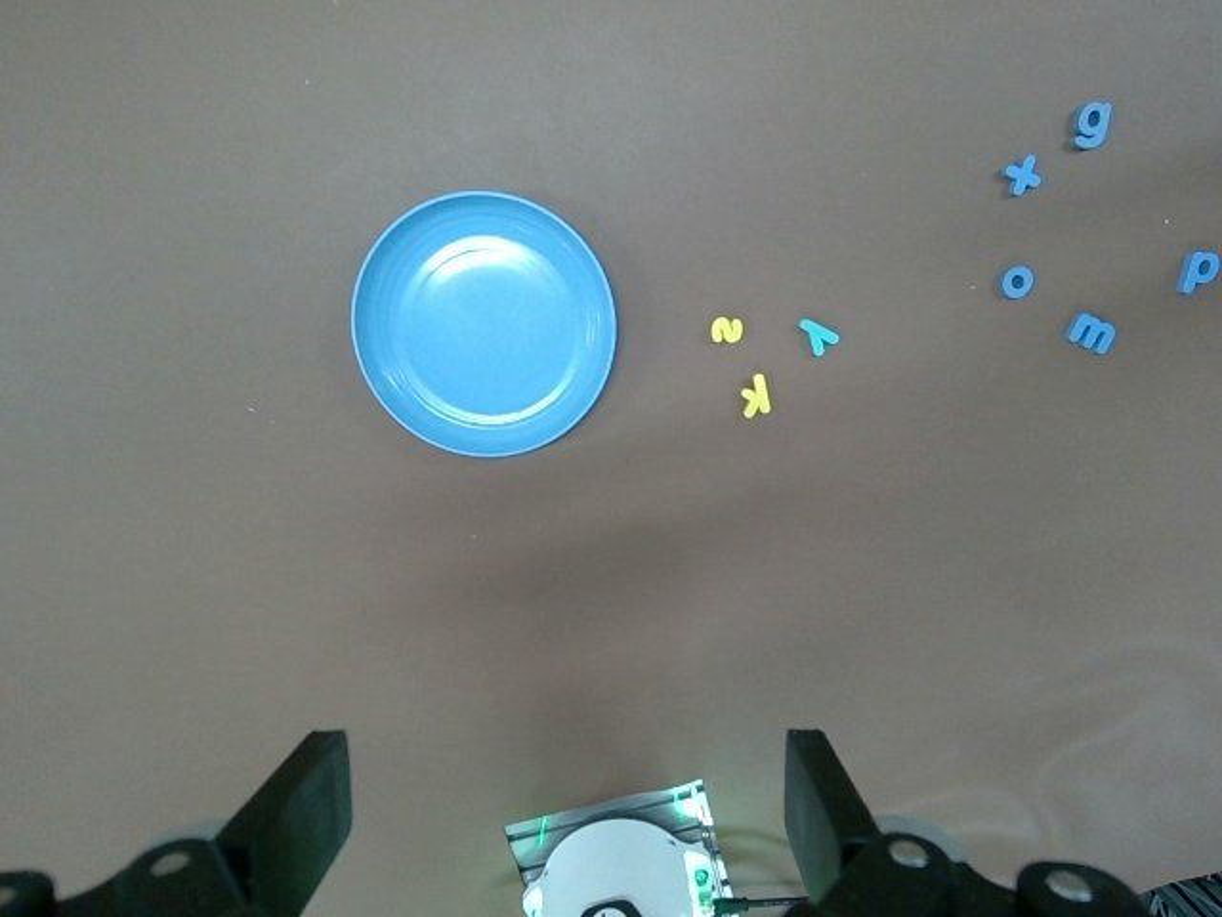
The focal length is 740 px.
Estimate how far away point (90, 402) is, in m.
0.576
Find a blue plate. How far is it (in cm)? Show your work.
Location: (482, 297)
Edge pixels: (484, 191), (484, 455)
Size in the image = 455 − 191 = 264 px
Real size ≈ 19.7 cm
Depth = focal length × real size / size in the image = 740 × 19.7 / 264 = 55.2 cm
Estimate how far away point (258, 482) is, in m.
0.601
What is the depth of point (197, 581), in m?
0.620
